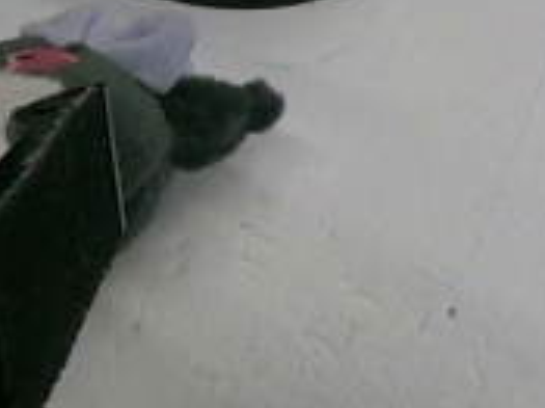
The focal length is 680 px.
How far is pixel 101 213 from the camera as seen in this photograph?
10.2 cm

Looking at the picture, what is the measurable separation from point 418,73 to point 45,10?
0.143m

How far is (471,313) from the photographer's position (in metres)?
0.191

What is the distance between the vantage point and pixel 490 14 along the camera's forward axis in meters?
0.275

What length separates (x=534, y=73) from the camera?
0.836ft

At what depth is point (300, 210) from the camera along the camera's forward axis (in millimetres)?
208

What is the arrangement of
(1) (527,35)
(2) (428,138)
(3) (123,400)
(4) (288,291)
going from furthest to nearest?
(1) (527,35) > (2) (428,138) > (4) (288,291) > (3) (123,400)

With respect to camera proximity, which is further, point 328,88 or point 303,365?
point 328,88

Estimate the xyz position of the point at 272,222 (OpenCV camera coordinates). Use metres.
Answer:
(0.000, 0.005, 0.204)

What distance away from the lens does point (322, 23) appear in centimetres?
26.3

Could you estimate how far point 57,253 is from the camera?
8.8 centimetres

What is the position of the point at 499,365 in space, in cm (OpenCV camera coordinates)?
(6.1, 4.3, 18.2)

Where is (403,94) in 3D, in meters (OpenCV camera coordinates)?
(0.048, -0.040, 0.242)

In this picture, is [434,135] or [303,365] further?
[434,135]

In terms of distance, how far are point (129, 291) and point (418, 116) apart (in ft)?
0.380

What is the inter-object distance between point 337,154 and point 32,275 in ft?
0.499

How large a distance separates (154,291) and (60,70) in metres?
0.064

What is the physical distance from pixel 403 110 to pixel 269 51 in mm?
55

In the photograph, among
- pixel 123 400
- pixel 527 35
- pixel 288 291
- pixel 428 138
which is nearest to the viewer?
pixel 123 400

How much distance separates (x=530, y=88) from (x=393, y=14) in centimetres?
6.3

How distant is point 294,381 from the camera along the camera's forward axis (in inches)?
6.92

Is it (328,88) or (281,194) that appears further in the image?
(328,88)

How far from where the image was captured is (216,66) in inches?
9.56
